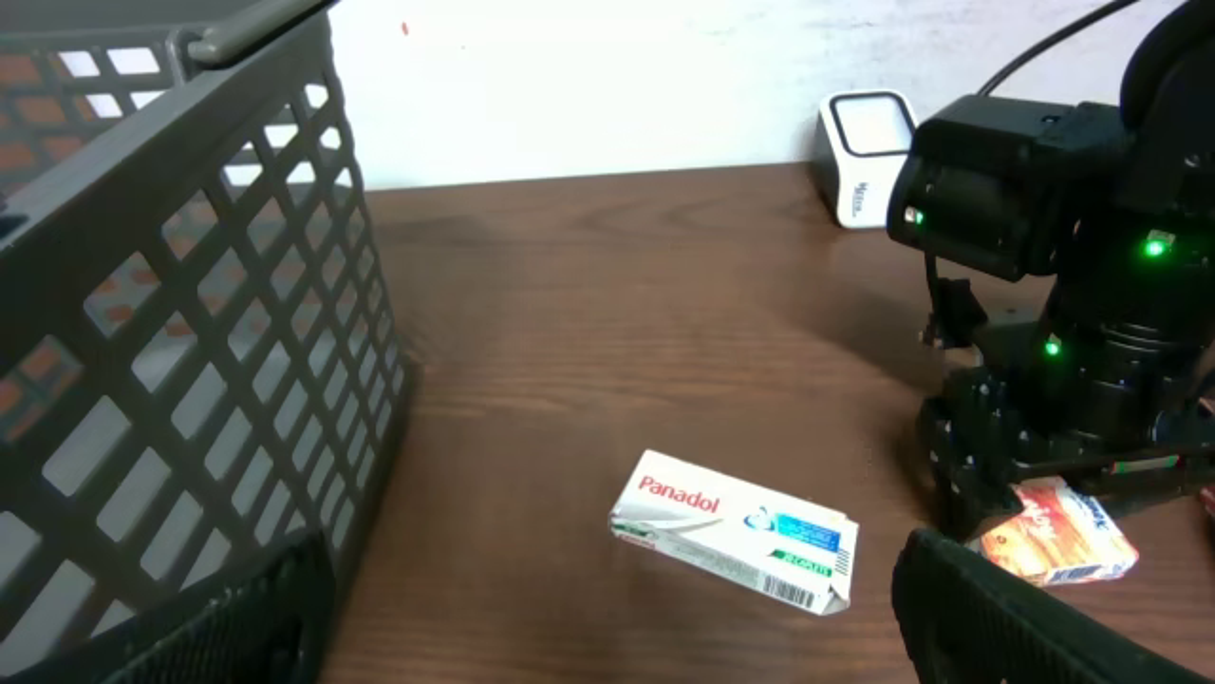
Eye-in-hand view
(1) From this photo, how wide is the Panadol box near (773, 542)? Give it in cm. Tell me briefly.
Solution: Close to 5.2 cm.
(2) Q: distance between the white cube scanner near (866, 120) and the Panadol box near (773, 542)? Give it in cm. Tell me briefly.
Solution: Just about 41.5 cm.
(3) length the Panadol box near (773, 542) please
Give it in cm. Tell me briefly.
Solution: Around 12.6 cm, longest side.
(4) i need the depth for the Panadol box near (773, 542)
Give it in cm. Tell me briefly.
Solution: Close to 32.7 cm.
